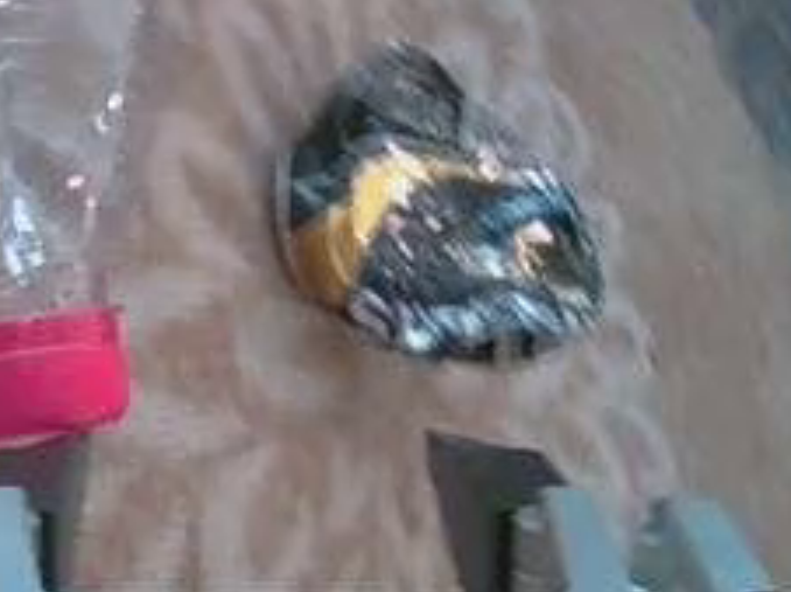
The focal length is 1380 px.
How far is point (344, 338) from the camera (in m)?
0.366
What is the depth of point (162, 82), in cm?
33.1
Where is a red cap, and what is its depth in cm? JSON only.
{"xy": [29, 380], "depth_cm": 21.4}
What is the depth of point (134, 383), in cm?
29.3
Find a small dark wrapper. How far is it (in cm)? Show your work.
Location: (418, 225)
Opposite edges: (314, 123), (548, 344)
Apparent size = √((548 − 314)² + (344 − 123)²) = 322 px
Physical size ≈ 8.3 cm
Depth = focal length × physical size / apparent size = 1380 × 8.3 / 322 = 35.6 cm
